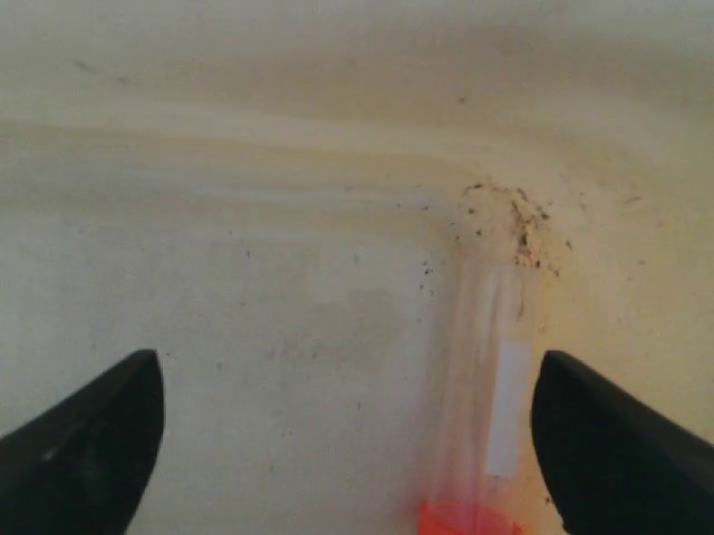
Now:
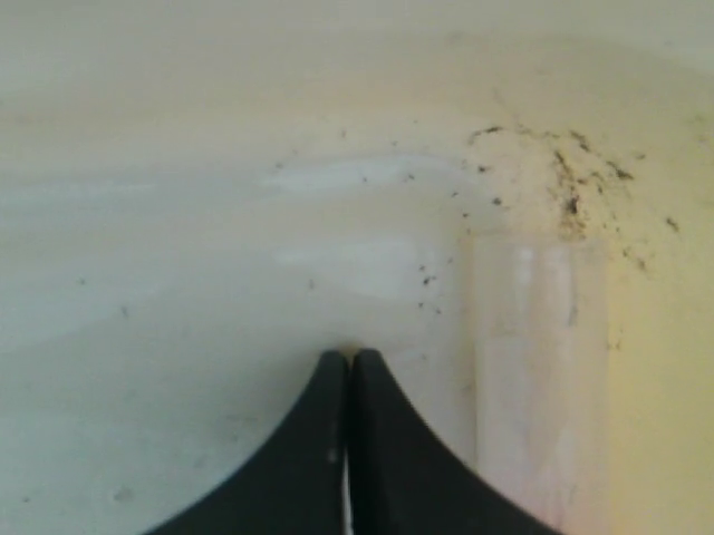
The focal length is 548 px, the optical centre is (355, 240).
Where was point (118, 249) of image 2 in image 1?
[223, 254]
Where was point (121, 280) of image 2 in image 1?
[223, 272]
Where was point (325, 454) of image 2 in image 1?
on the gripper
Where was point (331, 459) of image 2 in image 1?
on the gripper
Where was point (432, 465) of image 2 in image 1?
on the gripper
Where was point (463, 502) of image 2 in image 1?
on the gripper
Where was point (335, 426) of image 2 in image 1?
on the gripper
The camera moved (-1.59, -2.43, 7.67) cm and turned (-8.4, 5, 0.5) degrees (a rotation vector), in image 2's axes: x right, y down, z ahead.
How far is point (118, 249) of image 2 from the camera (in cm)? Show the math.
Match in image 1: (223, 254)
Lens distortion: small
Without the rotation = (223, 254) rotated by (8.4, -5, -0.5) degrees = (170, 174)
Shift in y = 174 - 249 = -75 px
Pixels from centre = 174 - 240 = -66 px
Depth = (focal length · move down - pixels from centre · move ahead) / shift = (548 · (-2.43) - (-66) · 7.67) / (-75) = (-1331.64 - (-506.22)) / (-75) = -825.42 / (-75) = 11.0 cm
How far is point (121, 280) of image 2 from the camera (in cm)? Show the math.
Match in image 1: (223, 272)
Lens distortion: small
Without the rotation = (223, 272) rotated by (8.4, -5, -0.5) degrees = (171, 193)
Shift in y = 193 - 280 = -87 px
Pixels from centre = 193 - 240 = -47 px
Depth = (focal length · move down - pixels from centre · move ahead) / shift = (548 · (-2.43) - (-47) · 7.67) / (-87) = (-1331.64 - (-360.49)) / (-87) = -971.15 / (-87) = 11.2 cm
